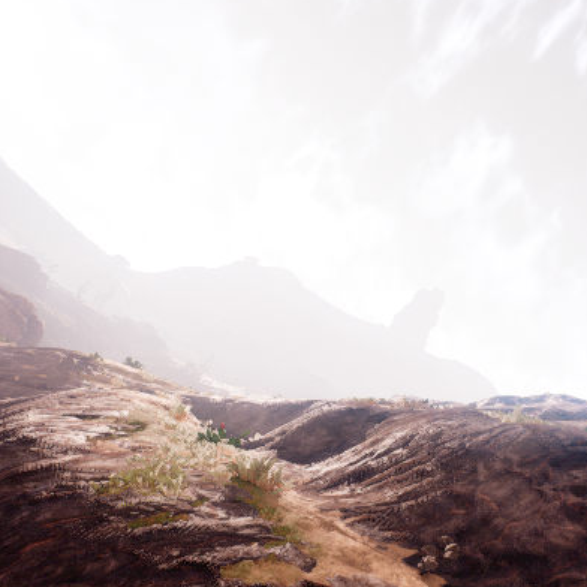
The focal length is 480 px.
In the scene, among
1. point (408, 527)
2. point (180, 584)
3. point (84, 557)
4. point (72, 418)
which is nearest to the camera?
point (180, 584)

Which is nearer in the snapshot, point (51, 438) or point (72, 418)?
point (51, 438)

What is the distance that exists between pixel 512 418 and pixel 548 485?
2352 millimetres

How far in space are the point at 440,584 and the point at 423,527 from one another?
33.3 inches

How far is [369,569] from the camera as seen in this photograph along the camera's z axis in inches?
130

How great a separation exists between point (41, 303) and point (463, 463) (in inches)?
3084

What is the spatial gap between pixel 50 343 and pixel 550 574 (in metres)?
74.8

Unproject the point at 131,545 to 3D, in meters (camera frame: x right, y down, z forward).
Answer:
(-1.09, 1.73, 3.26)

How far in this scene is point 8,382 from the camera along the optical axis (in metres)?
20.1

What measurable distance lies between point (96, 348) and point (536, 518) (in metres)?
79.5

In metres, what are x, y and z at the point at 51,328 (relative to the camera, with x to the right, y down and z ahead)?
(-33.98, 5.40, 71.35)

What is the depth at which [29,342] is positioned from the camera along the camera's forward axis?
51.9 m

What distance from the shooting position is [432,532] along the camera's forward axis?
4.92 m

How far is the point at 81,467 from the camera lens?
4457 millimetres

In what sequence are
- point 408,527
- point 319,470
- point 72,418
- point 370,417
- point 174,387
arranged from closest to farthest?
point 408,527 → point 72,418 → point 319,470 → point 370,417 → point 174,387

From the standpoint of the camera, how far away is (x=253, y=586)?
2.90 m

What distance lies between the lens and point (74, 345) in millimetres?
72776

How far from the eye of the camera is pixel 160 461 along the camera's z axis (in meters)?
4.66

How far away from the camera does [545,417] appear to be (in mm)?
25685

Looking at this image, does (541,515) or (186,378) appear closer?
(541,515)

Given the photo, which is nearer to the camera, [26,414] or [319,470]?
[26,414]

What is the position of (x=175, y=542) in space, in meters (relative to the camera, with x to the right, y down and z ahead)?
(-0.80, 1.75, 3.30)

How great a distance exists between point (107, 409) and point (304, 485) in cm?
310
